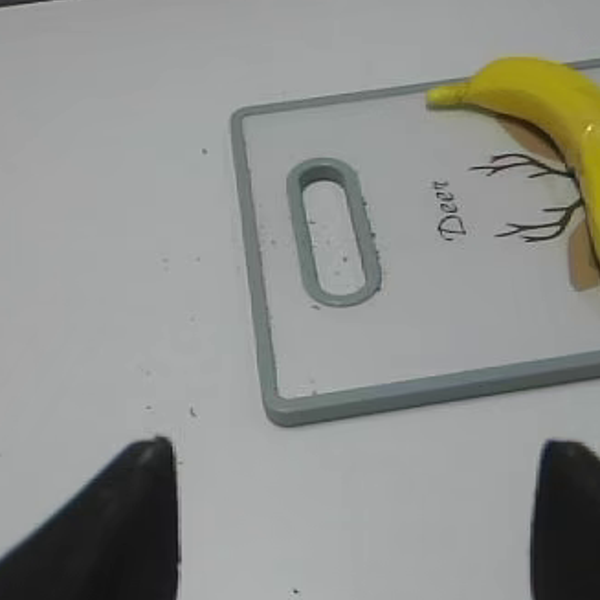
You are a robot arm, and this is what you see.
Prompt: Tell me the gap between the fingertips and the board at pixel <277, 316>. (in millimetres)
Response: 331 millimetres

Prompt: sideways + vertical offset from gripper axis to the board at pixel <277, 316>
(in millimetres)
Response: left: 34 millimetres, down: 107 millimetres

